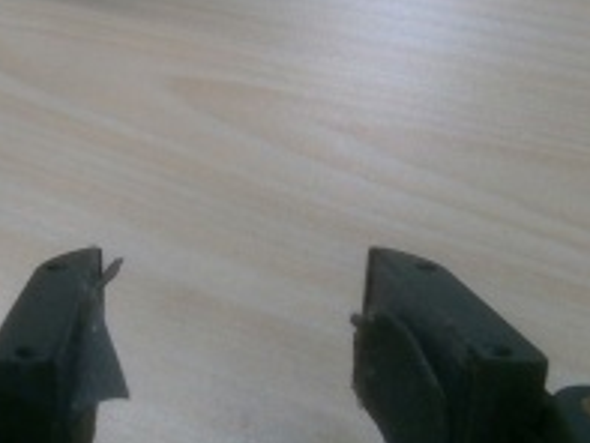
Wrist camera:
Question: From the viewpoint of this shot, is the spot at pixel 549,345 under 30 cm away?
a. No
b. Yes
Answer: b. Yes

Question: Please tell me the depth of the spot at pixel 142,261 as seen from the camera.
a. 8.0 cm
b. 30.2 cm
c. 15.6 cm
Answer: c. 15.6 cm

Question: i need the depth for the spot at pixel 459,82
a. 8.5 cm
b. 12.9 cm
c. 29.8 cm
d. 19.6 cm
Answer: d. 19.6 cm

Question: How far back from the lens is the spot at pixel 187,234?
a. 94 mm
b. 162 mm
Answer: b. 162 mm

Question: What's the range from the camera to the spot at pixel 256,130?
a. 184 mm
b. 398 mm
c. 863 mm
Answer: a. 184 mm

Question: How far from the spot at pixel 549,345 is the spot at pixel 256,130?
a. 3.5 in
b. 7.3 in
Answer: a. 3.5 in

